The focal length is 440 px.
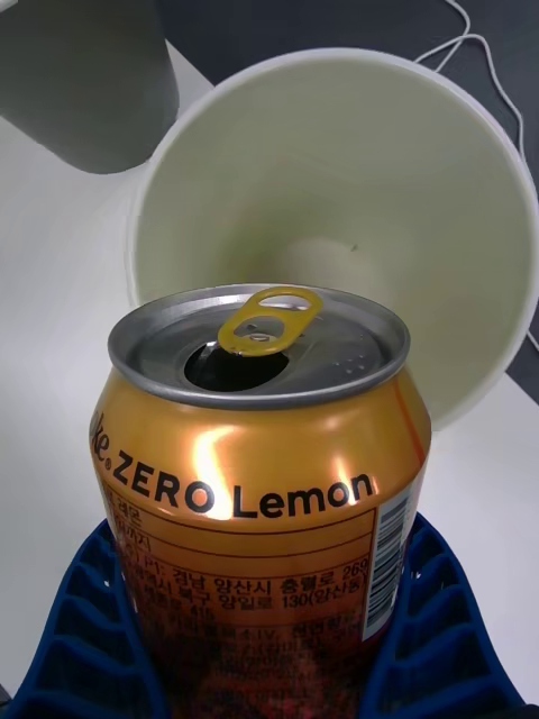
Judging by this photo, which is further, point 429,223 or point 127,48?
point 127,48

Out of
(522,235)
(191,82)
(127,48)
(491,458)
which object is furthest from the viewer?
(191,82)

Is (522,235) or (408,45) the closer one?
(522,235)

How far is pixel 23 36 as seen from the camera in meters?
0.265

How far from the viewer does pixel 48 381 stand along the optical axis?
1.575 feet

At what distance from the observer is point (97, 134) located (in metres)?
0.397

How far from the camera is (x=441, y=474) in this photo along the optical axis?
1.391 feet

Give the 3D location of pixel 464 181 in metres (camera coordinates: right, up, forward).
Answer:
(0.112, 0.102, 0.246)

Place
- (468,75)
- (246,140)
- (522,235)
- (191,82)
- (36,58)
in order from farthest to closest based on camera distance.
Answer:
(468,75)
(191,82)
(36,58)
(246,140)
(522,235)

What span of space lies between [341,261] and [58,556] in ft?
1.372

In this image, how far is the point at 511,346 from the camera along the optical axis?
205mm

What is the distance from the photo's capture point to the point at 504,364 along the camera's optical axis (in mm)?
203

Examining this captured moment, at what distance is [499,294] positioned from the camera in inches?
9.12

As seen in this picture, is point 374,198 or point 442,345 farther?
point 374,198

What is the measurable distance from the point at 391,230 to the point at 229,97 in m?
0.164

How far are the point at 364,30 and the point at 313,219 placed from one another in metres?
1.069

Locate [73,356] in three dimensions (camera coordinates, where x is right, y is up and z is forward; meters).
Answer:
(-0.209, 0.007, 0.480)

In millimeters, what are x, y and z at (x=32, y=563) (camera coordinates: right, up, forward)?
(-249, -214, 466)

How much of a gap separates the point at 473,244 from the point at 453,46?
1.153 metres

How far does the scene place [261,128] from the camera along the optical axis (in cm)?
25.5

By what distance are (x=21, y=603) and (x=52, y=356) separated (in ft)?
0.871

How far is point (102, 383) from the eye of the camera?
0.475 metres

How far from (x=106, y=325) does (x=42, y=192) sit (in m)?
0.172
